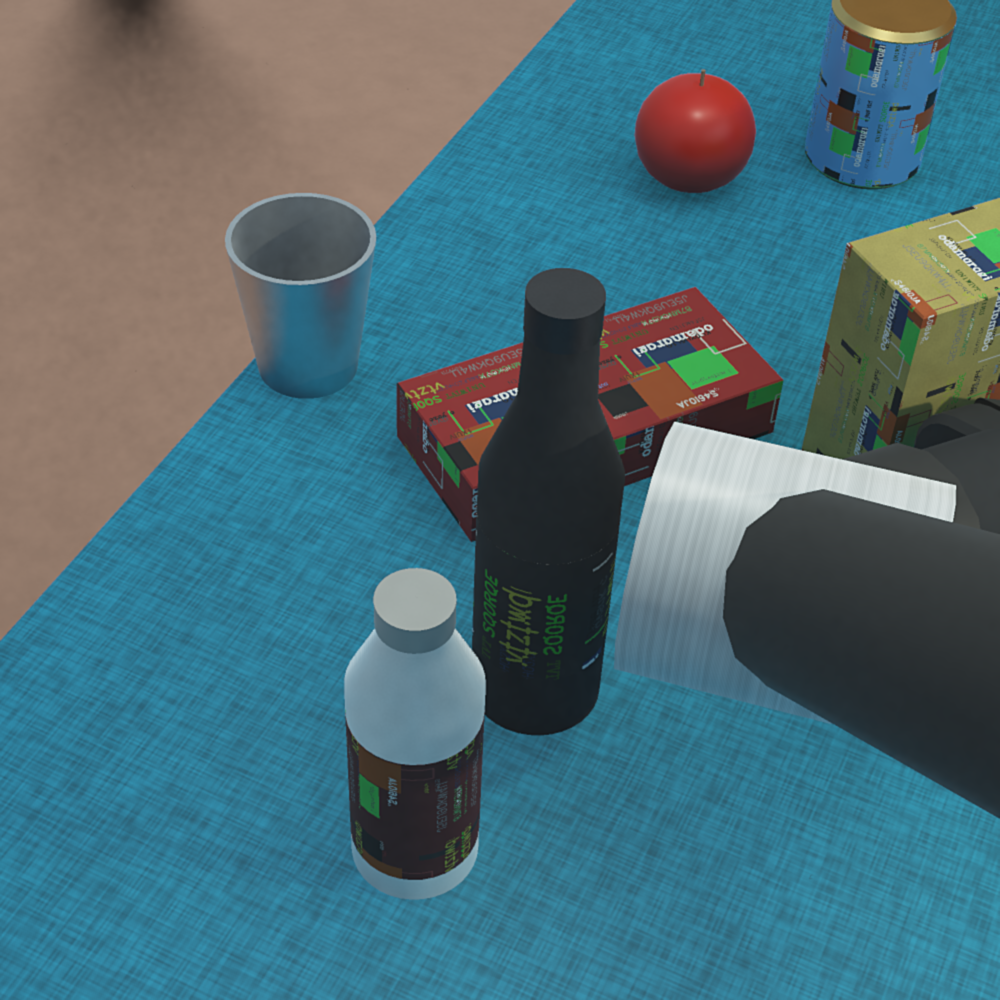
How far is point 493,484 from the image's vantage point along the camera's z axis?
69.8 centimetres

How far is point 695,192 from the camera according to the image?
1.072 meters

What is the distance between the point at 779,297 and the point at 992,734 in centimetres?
59.4

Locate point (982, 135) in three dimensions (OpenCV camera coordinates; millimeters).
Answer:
(315, -238, 1141)

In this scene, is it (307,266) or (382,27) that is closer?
(307,266)

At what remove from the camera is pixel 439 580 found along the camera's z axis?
64.1 cm

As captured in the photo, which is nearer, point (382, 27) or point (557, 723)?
point (557, 723)

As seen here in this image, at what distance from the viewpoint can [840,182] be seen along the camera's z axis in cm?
109.3

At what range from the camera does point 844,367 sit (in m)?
0.826

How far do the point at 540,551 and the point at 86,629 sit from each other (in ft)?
0.810

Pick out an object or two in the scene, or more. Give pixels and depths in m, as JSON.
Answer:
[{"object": "cup", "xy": [310, 314], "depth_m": 0.890}]

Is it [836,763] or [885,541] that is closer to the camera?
[885,541]

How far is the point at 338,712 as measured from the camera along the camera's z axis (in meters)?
0.795

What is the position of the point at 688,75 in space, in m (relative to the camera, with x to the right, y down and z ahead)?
(0.114, -0.257, 1.058)

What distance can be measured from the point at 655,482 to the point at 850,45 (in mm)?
485

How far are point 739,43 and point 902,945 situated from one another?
699 millimetres

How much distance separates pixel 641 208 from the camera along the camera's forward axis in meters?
1.072

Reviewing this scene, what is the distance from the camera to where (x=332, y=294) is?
0.884 metres
